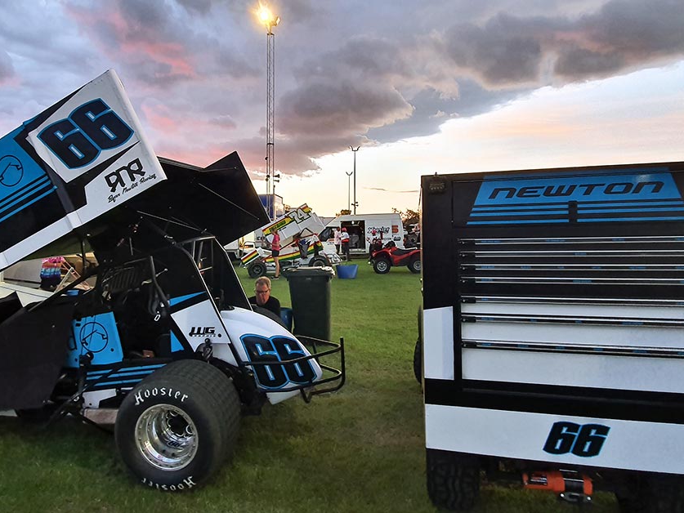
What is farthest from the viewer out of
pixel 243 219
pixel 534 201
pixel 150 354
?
pixel 243 219

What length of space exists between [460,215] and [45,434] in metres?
3.97

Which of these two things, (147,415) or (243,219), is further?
(243,219)

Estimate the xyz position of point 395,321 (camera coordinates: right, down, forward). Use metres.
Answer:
(0.97, 1.21, 9.14)

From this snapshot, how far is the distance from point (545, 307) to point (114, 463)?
329cm

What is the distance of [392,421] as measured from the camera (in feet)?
15.0

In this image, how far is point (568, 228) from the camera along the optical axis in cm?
269

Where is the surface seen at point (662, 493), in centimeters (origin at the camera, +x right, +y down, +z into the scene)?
(169, 126, 271)

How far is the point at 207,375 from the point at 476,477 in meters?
1.88

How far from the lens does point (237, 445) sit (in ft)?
13.2

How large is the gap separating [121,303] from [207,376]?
124cm

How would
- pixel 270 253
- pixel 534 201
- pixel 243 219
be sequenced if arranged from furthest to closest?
pixel 270 253
pixel 243 219
pixel 534 201

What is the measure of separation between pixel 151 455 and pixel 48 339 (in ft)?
4.41

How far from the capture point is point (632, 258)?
2.62 meters

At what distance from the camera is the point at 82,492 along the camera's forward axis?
322 cm

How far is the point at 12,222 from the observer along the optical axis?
3.22 meters

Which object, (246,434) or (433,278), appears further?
(246,434)

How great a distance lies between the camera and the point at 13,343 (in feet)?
12.4

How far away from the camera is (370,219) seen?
34038 millimetres

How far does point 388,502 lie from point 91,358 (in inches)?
104

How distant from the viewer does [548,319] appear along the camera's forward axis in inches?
106

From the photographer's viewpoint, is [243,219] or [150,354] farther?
[243,219]

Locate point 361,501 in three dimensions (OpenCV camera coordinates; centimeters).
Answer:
(12, 163, 324)
